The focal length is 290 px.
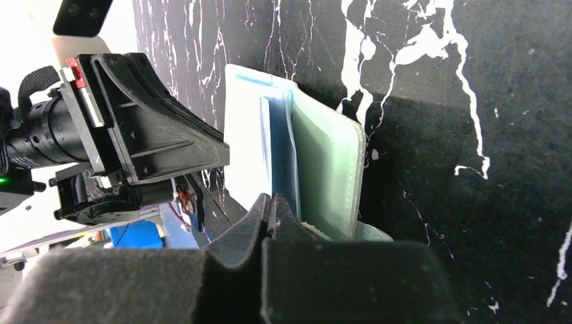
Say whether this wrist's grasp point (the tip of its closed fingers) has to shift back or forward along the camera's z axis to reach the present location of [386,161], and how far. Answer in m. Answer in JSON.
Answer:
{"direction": "back", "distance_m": 0.028}

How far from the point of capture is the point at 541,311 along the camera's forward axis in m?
0.08

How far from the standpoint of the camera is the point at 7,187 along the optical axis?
253 millimetres

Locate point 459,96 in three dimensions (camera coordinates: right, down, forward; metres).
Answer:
(0.055, -0.022, 0.092)

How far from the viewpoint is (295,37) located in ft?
0.51

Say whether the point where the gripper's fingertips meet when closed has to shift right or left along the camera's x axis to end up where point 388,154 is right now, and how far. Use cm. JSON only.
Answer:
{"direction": "right", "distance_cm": 4.9}

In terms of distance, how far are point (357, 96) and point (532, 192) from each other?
2.78 inches

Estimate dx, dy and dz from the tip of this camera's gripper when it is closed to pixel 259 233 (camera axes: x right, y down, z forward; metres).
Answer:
(-0.001, 0.004, -0.058)

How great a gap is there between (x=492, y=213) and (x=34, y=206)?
465mm

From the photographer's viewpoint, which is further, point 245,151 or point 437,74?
point 245,151

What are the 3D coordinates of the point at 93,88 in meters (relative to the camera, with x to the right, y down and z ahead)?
(-0.138, -0.054, 0.207)

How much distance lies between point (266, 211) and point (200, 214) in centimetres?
30.8

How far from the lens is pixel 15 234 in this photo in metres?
0.36

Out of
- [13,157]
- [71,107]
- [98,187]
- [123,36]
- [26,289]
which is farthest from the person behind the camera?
[123,36]

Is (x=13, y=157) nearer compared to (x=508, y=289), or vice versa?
(x=508, y=289)

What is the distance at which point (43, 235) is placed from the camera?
14.61 inches

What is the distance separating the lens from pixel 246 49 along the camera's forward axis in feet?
0.66

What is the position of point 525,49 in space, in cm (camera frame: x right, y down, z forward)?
(6.3, -3.0, 7.6)

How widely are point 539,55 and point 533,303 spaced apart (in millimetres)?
71

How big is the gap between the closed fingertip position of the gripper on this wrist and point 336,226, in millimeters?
35

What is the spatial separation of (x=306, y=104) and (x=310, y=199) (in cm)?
4.9

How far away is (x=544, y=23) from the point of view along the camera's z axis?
7.2 centimetres

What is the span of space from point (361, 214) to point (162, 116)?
0.17 m

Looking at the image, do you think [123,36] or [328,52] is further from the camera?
[123,36]

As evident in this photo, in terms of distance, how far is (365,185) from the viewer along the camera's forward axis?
0.437 ft

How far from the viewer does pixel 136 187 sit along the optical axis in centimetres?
41.4

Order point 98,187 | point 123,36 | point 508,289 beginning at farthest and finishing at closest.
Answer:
point 123,36 > point 98,187 > point 508,289
